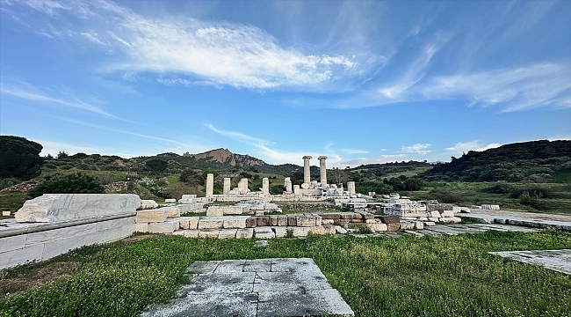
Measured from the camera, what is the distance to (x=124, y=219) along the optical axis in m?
8.23

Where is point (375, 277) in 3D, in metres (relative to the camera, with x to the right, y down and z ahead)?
(1.54, 2.04, 4.49)

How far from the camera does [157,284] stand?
3.89 meters

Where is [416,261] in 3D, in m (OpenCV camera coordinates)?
(2.74, 2.16, 5.46)

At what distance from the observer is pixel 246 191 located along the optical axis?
29.6m

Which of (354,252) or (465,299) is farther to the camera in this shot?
(354,252)

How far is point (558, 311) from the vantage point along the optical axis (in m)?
3.23

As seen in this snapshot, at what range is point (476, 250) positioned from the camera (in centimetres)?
648

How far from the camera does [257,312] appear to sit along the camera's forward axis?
3.20 meters

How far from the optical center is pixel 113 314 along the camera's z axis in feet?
9.65

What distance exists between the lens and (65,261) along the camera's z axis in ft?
17.0

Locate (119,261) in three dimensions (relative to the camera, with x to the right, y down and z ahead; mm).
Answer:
(-3286, 2020, 5164)

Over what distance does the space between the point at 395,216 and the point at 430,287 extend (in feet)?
22.1

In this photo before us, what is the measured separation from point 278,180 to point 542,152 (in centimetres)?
5348

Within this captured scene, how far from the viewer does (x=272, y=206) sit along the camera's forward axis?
1527 centimetres

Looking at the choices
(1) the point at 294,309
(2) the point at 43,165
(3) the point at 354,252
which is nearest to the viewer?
(1) the point at 294,309

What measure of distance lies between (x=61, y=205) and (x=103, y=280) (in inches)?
131

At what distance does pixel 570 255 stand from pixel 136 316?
8694 millimetres

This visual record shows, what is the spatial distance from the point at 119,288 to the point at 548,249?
9543 millimetres

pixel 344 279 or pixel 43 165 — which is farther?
pixel 43 165

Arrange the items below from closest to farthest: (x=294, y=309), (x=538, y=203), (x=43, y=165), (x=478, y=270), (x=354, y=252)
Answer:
(x=294, y=309) → (x=478, y=270) → (x=354, y=252) → (x=538, y=203) → (x=43, y=165)

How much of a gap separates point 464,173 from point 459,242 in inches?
2121

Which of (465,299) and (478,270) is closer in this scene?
(465,299)
